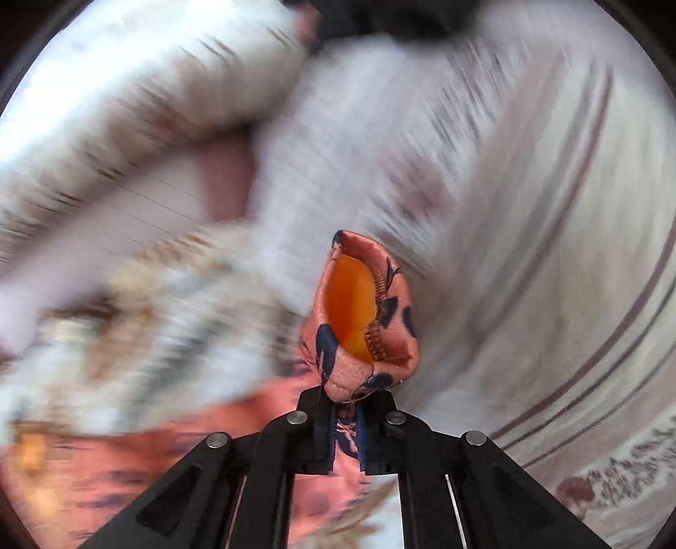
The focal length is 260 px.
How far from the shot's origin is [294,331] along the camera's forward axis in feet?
0.909

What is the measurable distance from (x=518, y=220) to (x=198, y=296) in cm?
35.3

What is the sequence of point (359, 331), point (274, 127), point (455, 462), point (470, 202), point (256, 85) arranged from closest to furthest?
point (455, 462)
point (359, 331)
point (470, 202)
point (256, 85)
point (274, 127)

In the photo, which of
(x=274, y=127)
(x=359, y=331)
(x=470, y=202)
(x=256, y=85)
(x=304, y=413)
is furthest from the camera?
(x=274, y=127)

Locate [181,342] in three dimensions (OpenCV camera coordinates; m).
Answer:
(-0.189, 0.054, 0.264)

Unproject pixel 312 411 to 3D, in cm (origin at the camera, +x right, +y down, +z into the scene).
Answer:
(-1.0, 4.2, 8.8)

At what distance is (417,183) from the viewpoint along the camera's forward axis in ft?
0.513

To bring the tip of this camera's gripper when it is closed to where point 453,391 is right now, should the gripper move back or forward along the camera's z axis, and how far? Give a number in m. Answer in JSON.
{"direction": "forward", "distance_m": 0.044}

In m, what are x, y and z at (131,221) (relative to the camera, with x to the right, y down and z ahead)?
(-0.319, -0.115, 0.287)

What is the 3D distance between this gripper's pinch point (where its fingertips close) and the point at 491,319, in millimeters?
98

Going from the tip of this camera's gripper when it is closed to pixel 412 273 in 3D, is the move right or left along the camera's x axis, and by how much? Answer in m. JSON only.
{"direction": "right", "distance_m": 0.048}

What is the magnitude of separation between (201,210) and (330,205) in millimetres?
242

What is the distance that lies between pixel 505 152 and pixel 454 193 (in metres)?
0.044

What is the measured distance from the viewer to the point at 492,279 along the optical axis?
0.139 meters

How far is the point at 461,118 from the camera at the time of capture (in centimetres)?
12.1

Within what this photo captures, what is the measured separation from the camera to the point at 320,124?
0.718ft

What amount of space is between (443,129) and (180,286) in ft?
1.169

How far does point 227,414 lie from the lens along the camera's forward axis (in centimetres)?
20.9

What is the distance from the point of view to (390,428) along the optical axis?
0.252ft

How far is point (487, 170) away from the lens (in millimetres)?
123

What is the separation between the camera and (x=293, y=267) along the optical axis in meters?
0.287

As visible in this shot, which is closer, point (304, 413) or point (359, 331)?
point (304, 413)

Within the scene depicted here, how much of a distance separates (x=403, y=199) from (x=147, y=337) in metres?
0.332

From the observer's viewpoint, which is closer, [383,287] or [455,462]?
[455,462]

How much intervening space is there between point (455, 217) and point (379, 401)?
0.383ft

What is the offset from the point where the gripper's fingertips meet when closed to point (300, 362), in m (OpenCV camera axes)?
(-0.042, 0.029, 0.124)

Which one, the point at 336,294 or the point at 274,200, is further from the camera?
the point at 274,200
